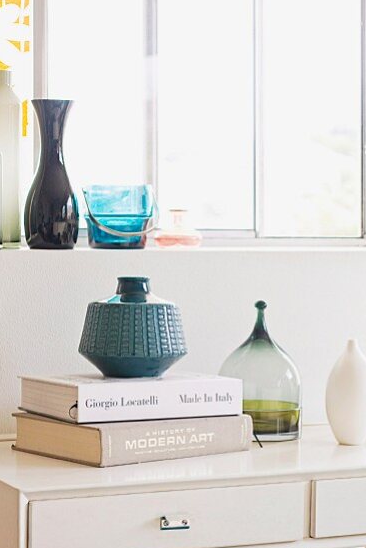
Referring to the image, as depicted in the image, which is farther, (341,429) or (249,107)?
(249,107)

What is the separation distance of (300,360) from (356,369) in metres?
0.35

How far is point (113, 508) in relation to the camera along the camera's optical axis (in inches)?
72.0

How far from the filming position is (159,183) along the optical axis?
2.60 meters

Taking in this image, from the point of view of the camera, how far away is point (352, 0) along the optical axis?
277cm

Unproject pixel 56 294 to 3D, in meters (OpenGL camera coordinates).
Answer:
(-0.23, -0.04, -2.34)

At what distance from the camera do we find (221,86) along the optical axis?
265 centimetres

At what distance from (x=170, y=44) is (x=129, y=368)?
82 centimetres

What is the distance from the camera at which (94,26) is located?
2.55 m

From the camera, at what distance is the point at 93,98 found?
2.54 metres

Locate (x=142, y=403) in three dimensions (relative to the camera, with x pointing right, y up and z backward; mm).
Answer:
(-63, -202, -1995)

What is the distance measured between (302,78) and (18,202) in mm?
722

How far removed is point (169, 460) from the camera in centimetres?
200

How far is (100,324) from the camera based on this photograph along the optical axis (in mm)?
2093

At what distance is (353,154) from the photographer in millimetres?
2826

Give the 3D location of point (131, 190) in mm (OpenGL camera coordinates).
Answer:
(-94, 153, -2367)

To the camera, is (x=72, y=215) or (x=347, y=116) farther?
(x=347, y=116)

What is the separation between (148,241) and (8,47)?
18.1 inches

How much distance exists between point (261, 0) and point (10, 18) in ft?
1.79

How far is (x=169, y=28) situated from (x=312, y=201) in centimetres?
48
